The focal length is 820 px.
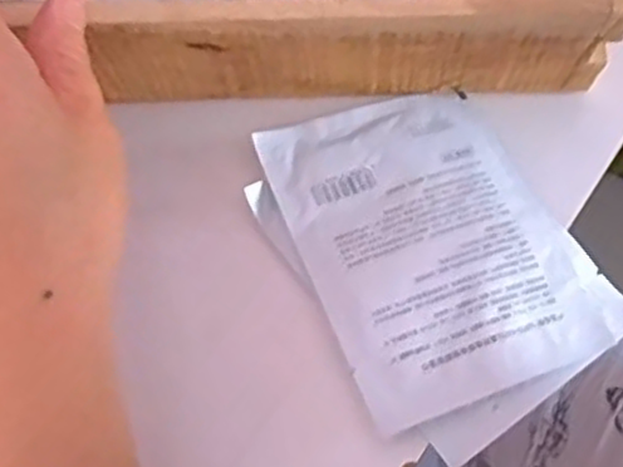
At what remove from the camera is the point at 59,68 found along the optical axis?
0.259m

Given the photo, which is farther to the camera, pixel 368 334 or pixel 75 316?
pixel 368 334

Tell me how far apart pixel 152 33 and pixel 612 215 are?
101.6 centimetres

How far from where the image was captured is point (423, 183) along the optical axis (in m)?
0.315

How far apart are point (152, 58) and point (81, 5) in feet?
0.137

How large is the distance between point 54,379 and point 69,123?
7.2 centimetres

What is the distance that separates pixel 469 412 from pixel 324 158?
112mm

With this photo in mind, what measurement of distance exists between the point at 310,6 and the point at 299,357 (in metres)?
0.124

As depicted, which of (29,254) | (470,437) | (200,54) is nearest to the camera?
(29,254)

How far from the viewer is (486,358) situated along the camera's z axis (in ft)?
0.930

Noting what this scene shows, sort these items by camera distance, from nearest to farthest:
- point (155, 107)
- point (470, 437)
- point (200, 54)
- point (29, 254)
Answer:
point (29, 254), point (470, 437), point (200, 54), point (155, 107)

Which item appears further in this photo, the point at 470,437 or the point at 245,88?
the point at 245,88

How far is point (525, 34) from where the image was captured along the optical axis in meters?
0.297

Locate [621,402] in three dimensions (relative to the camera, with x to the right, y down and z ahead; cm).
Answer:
(20.4, 11.1, 52.8)

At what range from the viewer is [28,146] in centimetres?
22.1

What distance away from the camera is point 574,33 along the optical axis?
29.7cm

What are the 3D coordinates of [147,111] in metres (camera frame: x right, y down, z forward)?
(-0.067, -0.050, 0.339)

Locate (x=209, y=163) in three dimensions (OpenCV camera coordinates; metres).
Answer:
(-0.040, -0.027, 0.324)

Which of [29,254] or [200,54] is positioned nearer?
[29,254]

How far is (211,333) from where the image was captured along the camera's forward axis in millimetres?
295

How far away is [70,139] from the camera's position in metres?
0.233

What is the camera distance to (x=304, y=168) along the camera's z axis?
32.0 cm

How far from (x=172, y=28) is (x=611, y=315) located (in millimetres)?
190
